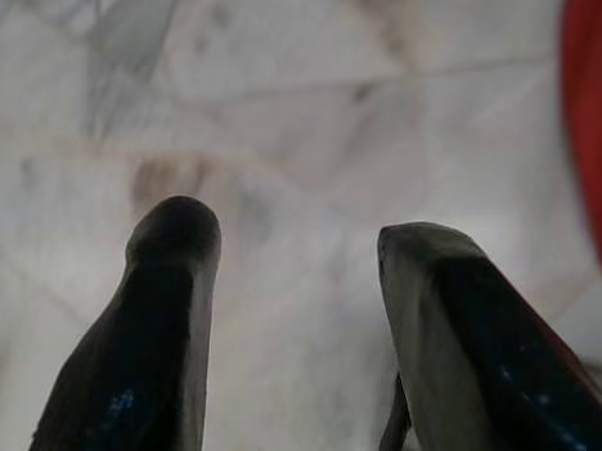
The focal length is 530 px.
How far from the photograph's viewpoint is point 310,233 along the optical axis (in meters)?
0.671

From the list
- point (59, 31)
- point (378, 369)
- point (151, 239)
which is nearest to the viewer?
point (151, 239)

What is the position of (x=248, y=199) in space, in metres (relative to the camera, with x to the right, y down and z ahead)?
(-0.068, -0.034, 0.679)

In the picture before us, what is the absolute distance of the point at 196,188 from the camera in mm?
685

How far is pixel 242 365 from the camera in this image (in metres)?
0.662

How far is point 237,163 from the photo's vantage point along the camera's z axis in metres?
0.685

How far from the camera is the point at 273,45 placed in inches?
27.44

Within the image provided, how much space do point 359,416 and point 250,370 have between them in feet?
0.472

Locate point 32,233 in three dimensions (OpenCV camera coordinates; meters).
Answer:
(-0.374, 0.011, 0.702)

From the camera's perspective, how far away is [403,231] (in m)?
0.096

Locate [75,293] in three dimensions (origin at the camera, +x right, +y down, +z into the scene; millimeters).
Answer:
(-304, 92, 685)

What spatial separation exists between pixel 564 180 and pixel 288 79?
368 mm

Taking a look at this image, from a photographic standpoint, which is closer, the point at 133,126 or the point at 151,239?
the point at 151,239

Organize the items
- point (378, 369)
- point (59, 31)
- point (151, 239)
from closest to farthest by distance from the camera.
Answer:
point (151, 239) < point (378, 369) < point (59, 31)

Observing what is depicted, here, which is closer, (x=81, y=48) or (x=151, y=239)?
(x=151, y=239)

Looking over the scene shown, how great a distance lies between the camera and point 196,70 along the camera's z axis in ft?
2.298

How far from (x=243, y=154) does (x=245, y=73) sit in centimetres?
11.2

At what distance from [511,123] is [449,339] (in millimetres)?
669

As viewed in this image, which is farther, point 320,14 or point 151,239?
point 320,14

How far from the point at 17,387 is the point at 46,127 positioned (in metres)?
0.363

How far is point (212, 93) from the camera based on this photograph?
69.6 centimetres

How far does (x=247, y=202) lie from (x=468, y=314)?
2.031 feet

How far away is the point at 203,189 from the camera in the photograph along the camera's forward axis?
0.684m
